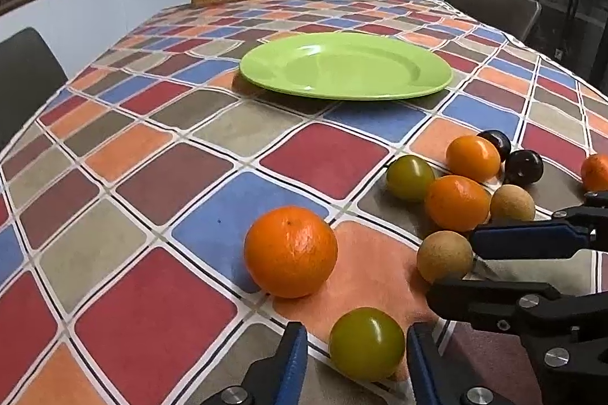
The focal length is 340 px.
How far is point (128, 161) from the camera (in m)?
0.217
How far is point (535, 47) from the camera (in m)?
1.538
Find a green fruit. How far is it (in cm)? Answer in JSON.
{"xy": [364, 339], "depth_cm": 11.8}
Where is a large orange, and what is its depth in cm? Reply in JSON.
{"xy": [290, 254], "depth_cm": 13.2}
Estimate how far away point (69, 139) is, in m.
0.247
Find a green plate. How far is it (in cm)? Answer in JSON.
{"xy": [367, 67], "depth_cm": 34.3}
